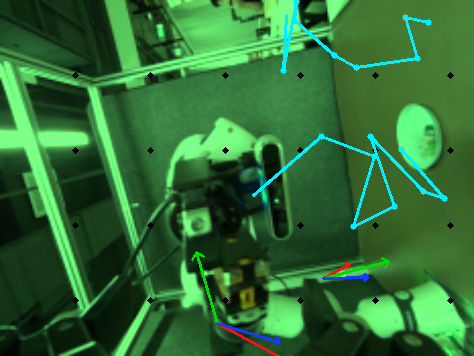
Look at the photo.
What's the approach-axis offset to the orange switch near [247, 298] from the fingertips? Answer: 0.012 m more.
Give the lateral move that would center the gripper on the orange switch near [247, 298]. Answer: 0.016 m right to line up with the orange switch near [247, 298].
